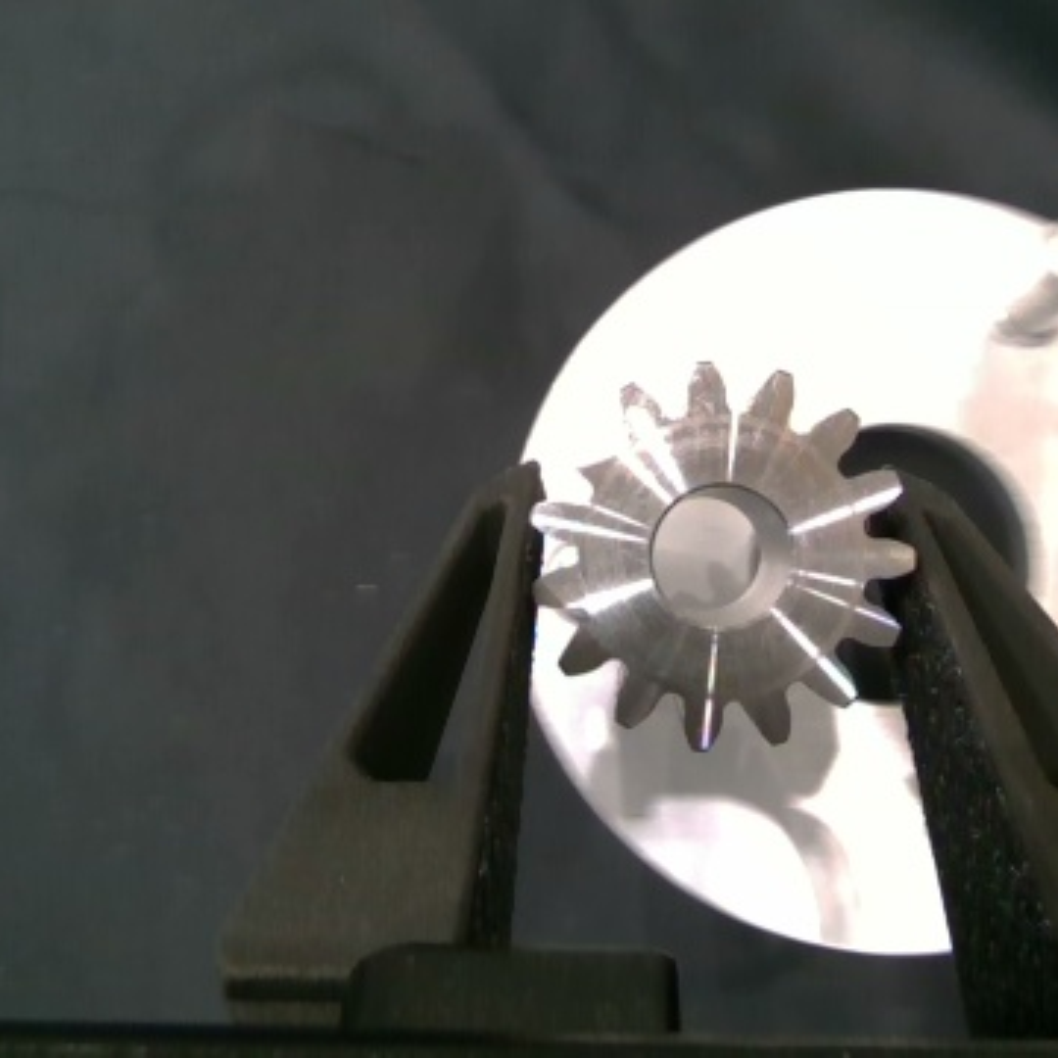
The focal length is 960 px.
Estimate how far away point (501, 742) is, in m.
0.083
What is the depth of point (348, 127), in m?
0.180
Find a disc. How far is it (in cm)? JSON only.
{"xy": [850, 292], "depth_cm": 17.0}
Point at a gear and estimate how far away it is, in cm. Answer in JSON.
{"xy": [715, 583], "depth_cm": 10.4}
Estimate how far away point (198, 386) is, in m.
0.176
